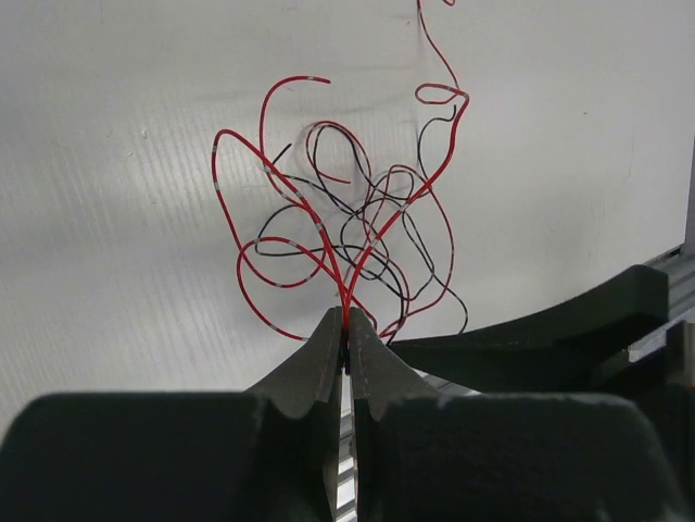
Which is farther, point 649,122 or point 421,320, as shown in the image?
point 649,122

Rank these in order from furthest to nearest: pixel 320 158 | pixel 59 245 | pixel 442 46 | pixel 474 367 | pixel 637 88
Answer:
pixel 637 88 > pixel 442 46 > pixel 320 158 > pixel 59 245 > pixel 474 367

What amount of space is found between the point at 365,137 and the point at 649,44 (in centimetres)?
35.8

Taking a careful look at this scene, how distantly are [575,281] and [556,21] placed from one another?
24.2cm

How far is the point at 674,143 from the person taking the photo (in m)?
0.480

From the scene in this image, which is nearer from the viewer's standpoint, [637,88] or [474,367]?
[474,367]

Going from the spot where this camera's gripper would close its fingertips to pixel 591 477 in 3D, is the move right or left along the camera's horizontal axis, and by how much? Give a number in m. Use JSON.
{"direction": "right", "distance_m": 0.019}

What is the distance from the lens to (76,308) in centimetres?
22.2

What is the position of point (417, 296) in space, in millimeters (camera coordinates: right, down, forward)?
(61, 20, 330)

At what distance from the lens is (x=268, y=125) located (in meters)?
0.250

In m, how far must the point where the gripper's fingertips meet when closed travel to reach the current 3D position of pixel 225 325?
0.132

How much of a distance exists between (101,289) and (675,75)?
59.2 centimetres

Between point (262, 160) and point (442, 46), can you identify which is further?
point (442, 46)

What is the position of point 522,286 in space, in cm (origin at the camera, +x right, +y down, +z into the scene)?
(17.2, 1.5, 39.1)

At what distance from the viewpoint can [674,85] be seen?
457 mm

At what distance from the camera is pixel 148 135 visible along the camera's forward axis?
22.2 centimetres

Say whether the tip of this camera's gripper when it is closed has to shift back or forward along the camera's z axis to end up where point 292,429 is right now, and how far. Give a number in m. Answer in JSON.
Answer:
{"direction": "back", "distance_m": 0.107}

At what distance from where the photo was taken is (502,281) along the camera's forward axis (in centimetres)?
37.5

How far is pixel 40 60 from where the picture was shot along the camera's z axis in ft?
0.643

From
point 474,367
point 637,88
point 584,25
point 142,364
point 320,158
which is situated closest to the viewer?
point 474,367

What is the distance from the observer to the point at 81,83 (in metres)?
0.204

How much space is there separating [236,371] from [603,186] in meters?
0.398

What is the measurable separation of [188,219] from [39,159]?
0.072m

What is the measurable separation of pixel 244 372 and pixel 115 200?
12.7 cm

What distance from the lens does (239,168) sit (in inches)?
9.73

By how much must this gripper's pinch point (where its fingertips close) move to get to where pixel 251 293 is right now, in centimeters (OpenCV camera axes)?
(-5.2, -0.3, 11.6)

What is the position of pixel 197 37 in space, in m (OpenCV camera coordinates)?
(-0.074, -0.123, 0.224)
